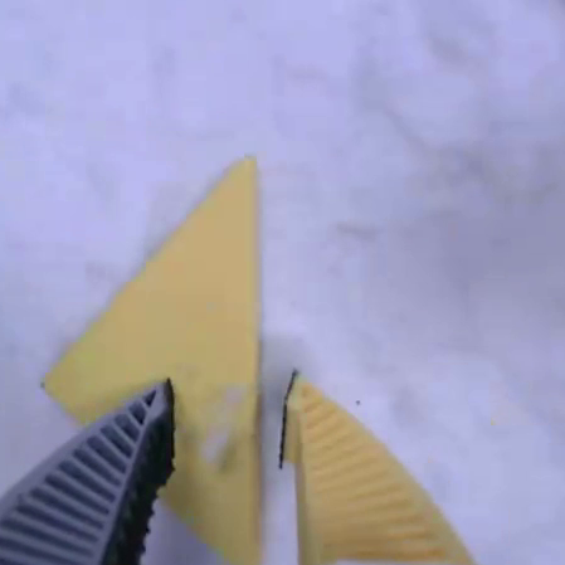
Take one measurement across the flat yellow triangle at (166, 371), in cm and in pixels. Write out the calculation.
True size ~ 5.0 cm
Edges: (47, 372), (259, 371)
Size in the image = sqrt((259 - 47)**2 + (372 - 371)**2) = 212 px
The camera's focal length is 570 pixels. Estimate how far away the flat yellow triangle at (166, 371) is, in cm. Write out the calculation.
Depth = focal length * true size / size in the image = 570 * 5.0 / 212 = 13.4 cm
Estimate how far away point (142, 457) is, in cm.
10.2
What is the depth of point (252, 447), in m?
0.126
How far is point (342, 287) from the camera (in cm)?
11.7
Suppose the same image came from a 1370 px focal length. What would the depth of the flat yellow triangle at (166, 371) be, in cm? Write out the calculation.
Depth = focal length * true size / size in the image = 1370 * 5.0 / 212 = 32.3 cm
